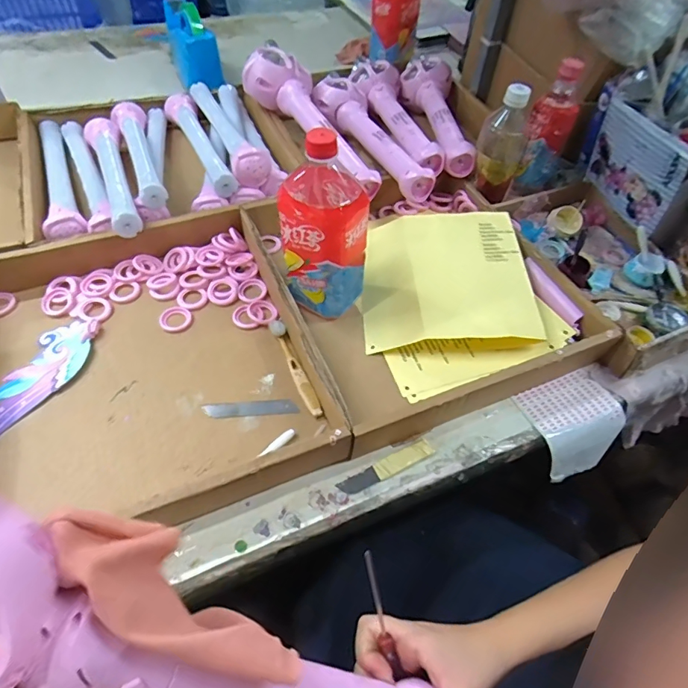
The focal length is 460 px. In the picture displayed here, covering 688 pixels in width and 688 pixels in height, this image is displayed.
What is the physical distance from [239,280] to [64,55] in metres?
0.778

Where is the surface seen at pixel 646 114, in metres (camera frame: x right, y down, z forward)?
(0.390, -0.296, 0.592)

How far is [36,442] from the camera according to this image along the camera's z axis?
44.2 centimetres

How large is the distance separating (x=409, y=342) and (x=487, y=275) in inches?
5.93

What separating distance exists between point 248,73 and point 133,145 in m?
0.210

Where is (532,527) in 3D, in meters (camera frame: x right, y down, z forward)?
(0.367, 0.357, 0.894)

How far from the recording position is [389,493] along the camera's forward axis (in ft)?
1.494

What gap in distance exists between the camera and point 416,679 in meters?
0.319

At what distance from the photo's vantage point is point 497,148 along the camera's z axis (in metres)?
0.691

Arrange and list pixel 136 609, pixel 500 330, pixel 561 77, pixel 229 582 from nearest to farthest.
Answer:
1. pixel 136 609
2. pixel 229 582
3. pixel 500 330
4. pixel 561 77

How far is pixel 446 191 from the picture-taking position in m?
0.731

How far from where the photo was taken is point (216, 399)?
0.513 m

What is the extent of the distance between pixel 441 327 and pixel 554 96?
36.8 cm

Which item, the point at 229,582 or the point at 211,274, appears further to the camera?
the point at 211,274

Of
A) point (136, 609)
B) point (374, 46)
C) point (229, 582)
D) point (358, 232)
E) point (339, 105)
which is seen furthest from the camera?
point (374, 46)

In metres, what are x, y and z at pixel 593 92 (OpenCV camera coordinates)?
(0.361, -0.364, 0.664)

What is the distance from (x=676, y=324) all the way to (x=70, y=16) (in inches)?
52.08

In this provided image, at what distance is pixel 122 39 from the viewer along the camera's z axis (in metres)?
1.020

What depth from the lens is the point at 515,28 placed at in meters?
0.740

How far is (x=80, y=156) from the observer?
71.1 cm

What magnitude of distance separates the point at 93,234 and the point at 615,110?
718 mm

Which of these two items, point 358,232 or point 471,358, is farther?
point 471,358

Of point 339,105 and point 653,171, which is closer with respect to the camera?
point 653,171
